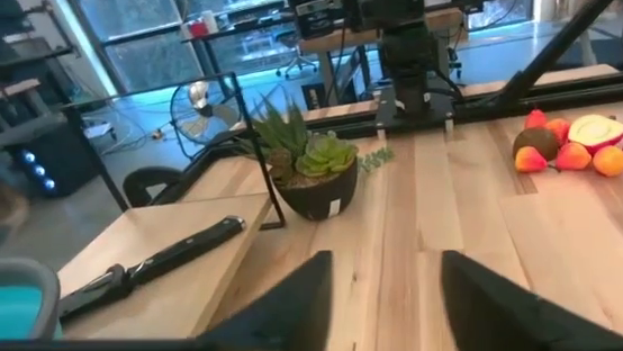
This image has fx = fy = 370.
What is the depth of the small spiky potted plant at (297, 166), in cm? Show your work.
Actual size: about 8.1 cm
Endpoints: (280, 191), (320, 134)
Apparent size = sqrt((320 - 280)^2 + (191 - 134)^2) = 70 px
Distance = focal length * actual size / apparent size = 370 * 8.1 / 70 = 42.8 cm
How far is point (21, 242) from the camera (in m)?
2.371
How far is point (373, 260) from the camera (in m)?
0.354
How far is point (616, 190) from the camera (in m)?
0.369
